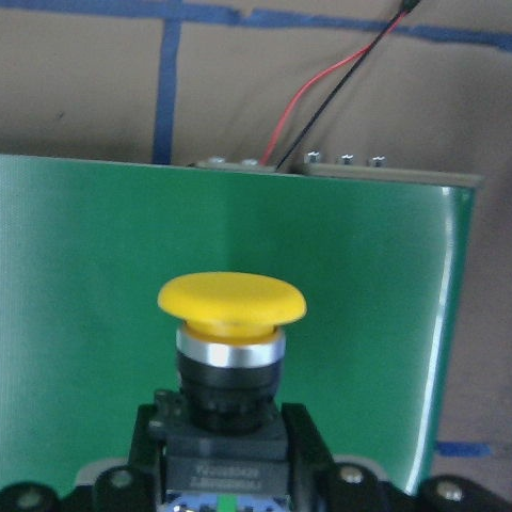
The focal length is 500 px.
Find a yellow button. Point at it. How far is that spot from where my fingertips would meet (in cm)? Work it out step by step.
Where the fingertips would meet: pixel (221, 434), depth ~ 16.0 cm
Yellow button: pixel (233, 308), depth ~ 13.5 cm
Forward = object depth - fingertip depth = 13.5 - 16.0 = -2.5 cm
Right of the fingertips ~ 0.1 cm
Down from the fingertips ~ -4.3 cm
Total distance = sqrt(forward**2 + right**2 + down**2) = sqrt((-2.5)**2 + 0.1**2 + (-4.3)**2) = 5.0 cm
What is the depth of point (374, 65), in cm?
27.1
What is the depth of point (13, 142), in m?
0.266
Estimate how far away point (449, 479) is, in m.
0.105
